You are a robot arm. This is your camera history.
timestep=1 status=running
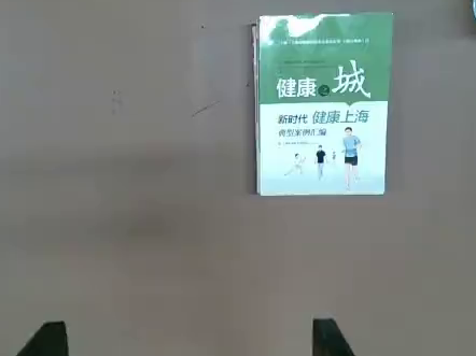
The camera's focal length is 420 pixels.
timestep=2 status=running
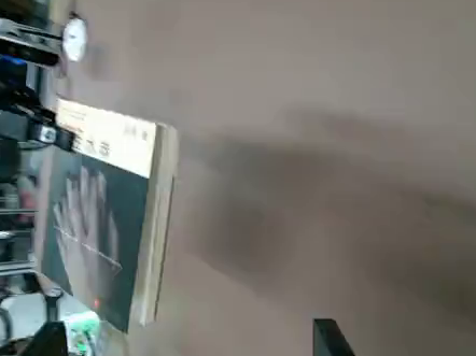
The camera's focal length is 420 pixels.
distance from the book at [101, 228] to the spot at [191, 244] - 43.7 cm
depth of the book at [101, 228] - 42.5 cm
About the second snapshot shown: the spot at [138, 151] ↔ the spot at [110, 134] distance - 5.0 cm
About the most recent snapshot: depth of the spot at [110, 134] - 42.0 cm
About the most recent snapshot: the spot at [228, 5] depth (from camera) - 77.5 cm
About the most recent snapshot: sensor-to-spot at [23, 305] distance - 108.2 cm
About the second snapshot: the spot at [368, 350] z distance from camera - 54.3 cm
